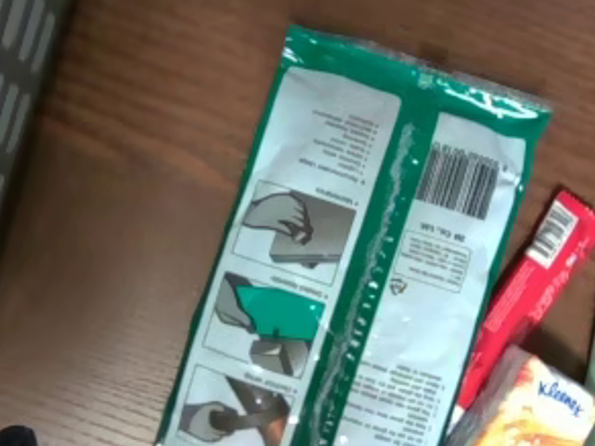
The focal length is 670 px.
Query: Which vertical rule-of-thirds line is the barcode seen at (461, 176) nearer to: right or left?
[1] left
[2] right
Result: 2
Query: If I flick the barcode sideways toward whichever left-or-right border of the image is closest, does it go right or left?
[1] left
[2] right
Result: 2
